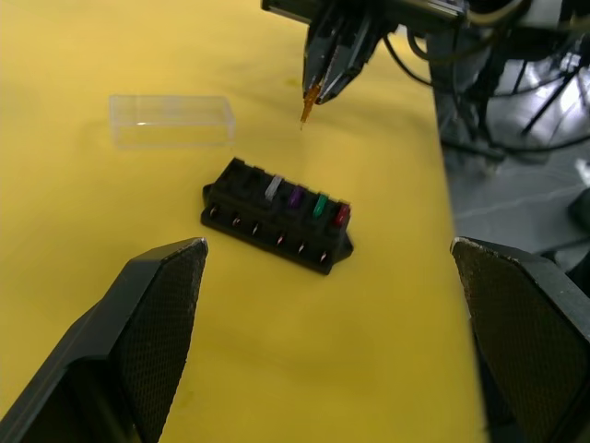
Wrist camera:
### I'd like to know how much farther point column 348, row 247 is than point column 551, row 319 from where the camera is. Round it.
19 cm

### what is distance of point column 559, row 328 to the camera
Round it.
6 cm

### Report the depth value at point column 161, row 249. Round it.
9 cm

### Find the distance between point column 159, row 398 and the camera. Round it.
7 cm

